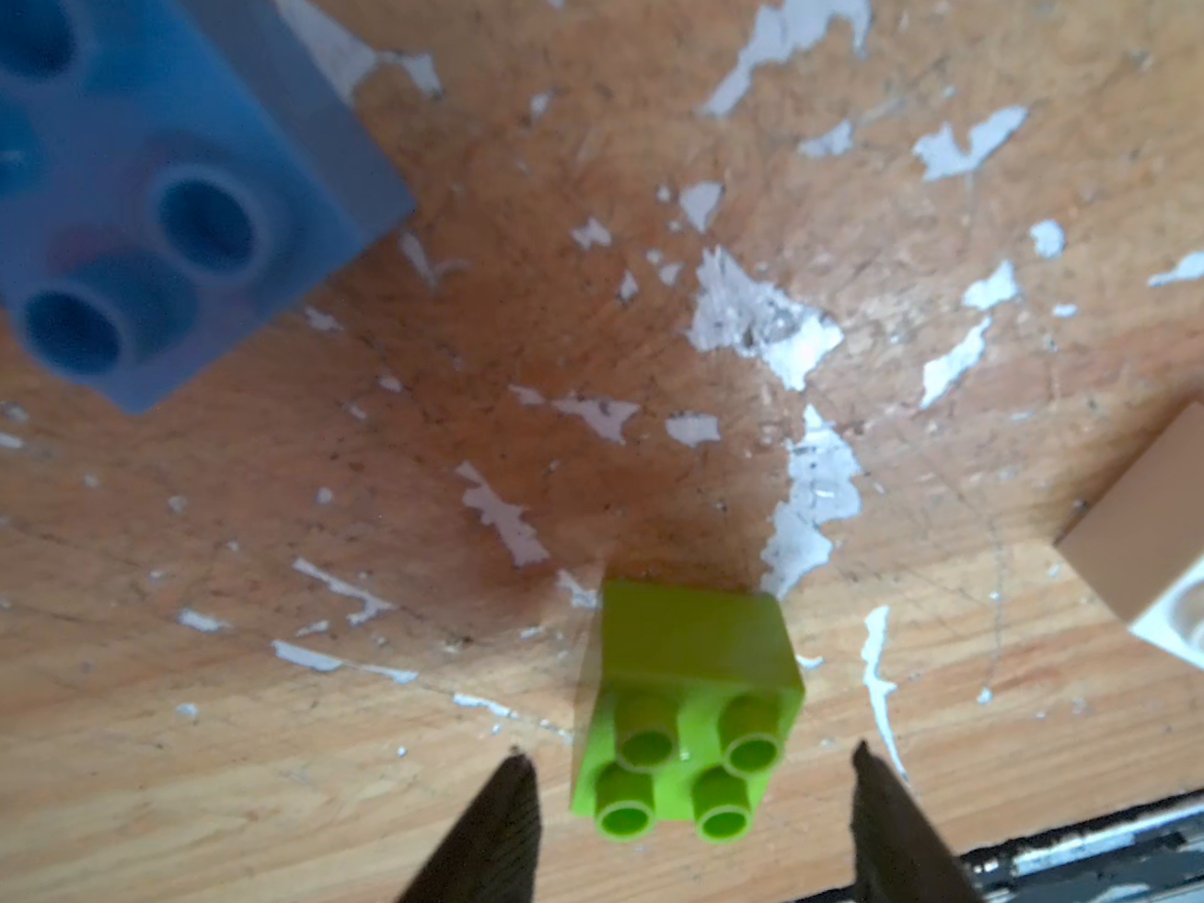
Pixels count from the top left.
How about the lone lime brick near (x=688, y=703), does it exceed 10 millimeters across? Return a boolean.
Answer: True
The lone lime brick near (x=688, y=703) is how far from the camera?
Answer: 9.2 centimeters.
